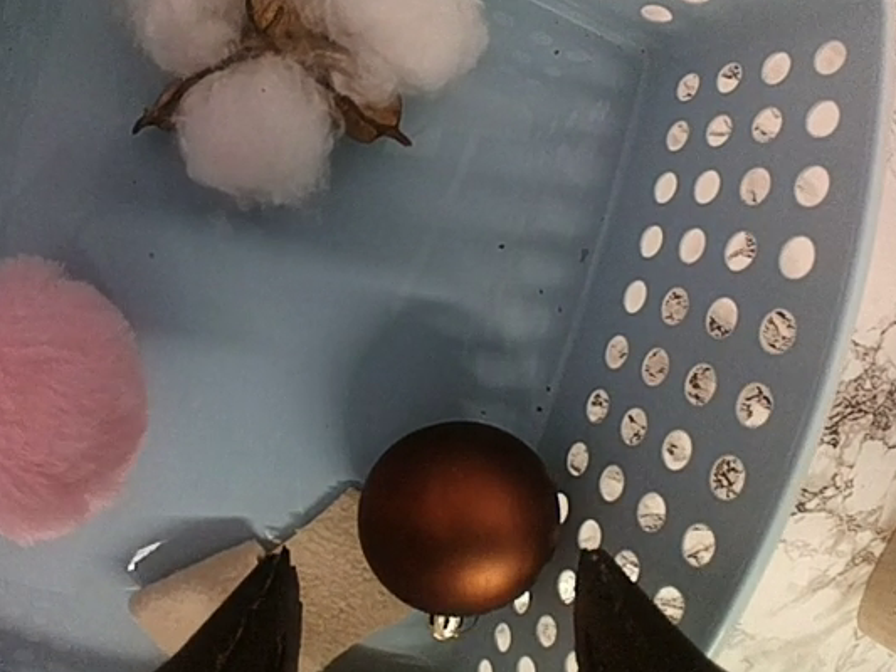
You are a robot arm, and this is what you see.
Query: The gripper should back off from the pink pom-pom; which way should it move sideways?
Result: right
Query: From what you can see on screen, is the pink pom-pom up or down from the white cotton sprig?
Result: down
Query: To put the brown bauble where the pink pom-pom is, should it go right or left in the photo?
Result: left
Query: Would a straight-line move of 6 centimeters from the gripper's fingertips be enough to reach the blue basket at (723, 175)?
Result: no
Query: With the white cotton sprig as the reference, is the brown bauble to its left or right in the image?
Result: right
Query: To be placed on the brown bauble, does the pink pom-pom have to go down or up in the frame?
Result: down
